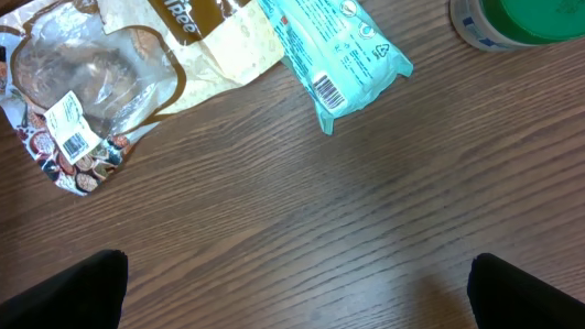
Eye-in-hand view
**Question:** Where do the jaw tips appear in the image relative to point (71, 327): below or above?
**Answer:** above

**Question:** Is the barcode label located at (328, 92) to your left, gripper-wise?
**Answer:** no

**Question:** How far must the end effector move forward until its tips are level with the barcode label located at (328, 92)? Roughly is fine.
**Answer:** 18 centimeters

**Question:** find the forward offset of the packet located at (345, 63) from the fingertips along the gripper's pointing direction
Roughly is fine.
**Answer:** 18 centimeters

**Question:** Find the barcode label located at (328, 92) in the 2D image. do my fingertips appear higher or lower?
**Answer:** lower

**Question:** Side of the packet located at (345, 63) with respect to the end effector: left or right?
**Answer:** right

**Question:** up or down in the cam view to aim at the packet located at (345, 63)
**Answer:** up

